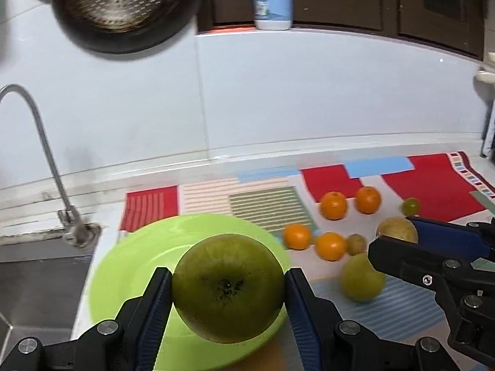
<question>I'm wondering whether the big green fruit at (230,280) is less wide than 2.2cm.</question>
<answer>no</answer>
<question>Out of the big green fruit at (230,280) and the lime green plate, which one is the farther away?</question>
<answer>lime green plate</answer>
